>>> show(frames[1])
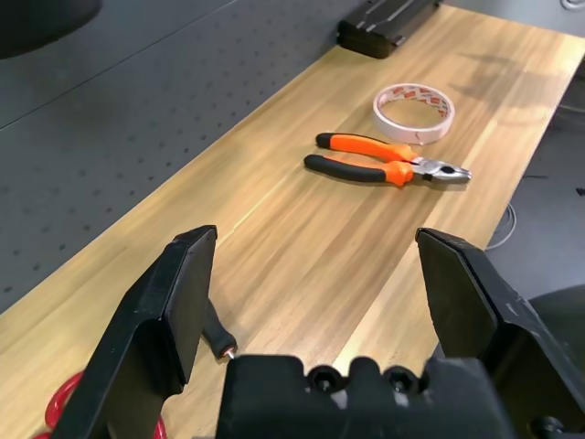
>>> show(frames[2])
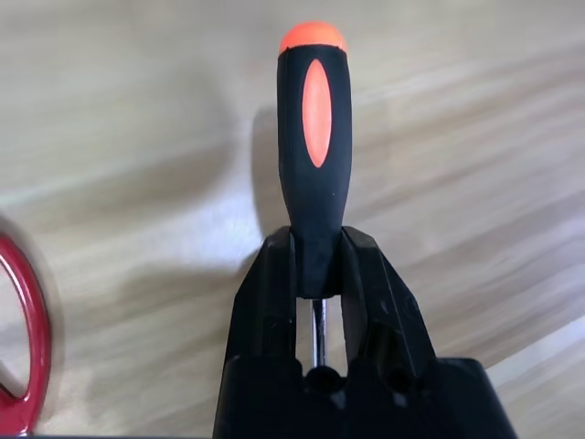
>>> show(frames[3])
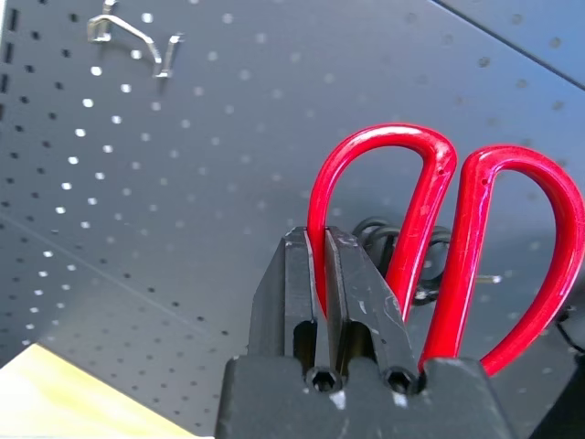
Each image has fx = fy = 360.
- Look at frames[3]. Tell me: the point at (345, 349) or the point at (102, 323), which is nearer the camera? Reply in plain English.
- The point at (345, 349) is nearer.
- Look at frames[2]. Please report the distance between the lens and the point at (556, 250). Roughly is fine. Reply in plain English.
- Roughly 18 cm from the viewpoint.
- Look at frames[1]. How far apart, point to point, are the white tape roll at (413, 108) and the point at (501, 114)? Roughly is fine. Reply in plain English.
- It comes to 10 cm.
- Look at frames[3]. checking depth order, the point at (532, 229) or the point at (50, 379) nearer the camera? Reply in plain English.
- Looks like the point at (532, 229).
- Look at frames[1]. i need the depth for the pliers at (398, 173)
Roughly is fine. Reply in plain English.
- About 34 cm from the camera.
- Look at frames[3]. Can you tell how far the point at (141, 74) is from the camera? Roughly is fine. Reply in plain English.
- Estimated at 24 cm.
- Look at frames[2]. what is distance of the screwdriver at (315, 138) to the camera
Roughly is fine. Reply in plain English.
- 11 cm or so.
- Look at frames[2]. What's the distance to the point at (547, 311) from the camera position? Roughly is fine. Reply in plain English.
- 17 cm from the camera.
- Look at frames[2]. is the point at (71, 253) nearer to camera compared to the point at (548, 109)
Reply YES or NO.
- YES.
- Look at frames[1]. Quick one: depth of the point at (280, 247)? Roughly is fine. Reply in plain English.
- It's 31 cm away.
